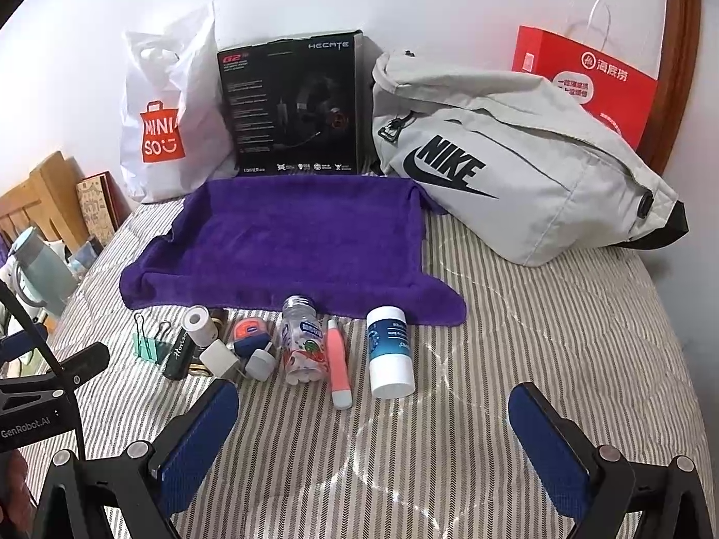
[request] Determine whether the small bottle @ (303, 346) is narrower than 8.9 centimeters.
[reply] Yes
[request] Which of the red paper bag @ (609, 88) and the small bottle @ (303, 346) is at the greater distance from the camera?
[reply] The red paper bag
[request] What's the overall length of the white canister @ (389, 349)?
[reply] 8.0 centimeters
[request] what is distance of the soft towel @ (254, 242) to the camera
[reply] 38.1 centimeters
[request] I'm about to grab the white canister @ (389, 349). How wide is it?
[reply] 3.4 centimeters
[request] Please determine how far apart the small bottle @ (303, 346) and the red paper bag @ (609, 88) are.
[reply] 53.6 centimeters
